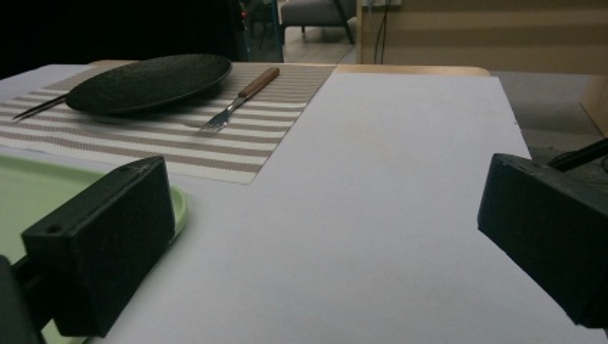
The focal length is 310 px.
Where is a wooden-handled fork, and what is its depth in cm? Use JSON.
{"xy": [237, 101], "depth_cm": 37.1}
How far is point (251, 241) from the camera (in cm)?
19.6
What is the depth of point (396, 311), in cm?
14.9
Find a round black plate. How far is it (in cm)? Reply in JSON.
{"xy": [148, 82], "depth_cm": 44.4}
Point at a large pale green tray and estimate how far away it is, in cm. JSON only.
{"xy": [22, 189], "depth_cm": 25.8}
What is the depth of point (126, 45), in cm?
126.4
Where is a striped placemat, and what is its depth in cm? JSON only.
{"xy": [215, 154], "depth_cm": 28.5}
